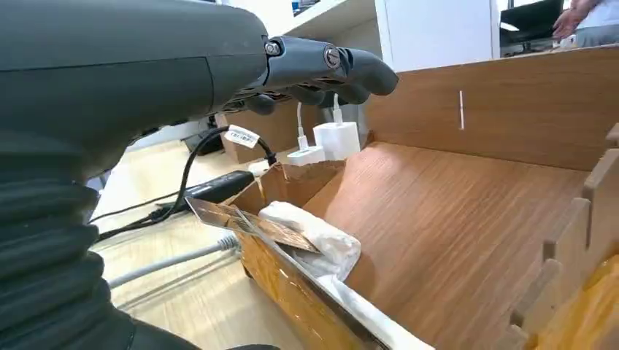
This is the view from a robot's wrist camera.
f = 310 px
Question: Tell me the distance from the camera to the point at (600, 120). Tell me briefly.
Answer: About 13.6 cm.

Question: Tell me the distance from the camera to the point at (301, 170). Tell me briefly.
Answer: About 24.8 cm.

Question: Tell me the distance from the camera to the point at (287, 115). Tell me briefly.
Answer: About 68.5 cm.

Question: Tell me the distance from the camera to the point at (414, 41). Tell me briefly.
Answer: About 35.2 cm.

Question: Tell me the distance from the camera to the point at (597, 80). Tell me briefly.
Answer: About 13.3 cm.

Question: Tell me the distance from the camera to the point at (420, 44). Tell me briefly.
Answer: About 35.6 cm.

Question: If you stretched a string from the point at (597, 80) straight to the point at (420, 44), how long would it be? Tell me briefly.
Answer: Roughly 24.9 cm in a straight line.

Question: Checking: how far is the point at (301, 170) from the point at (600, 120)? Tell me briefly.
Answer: Roughly 17.7 cm in a straight line.

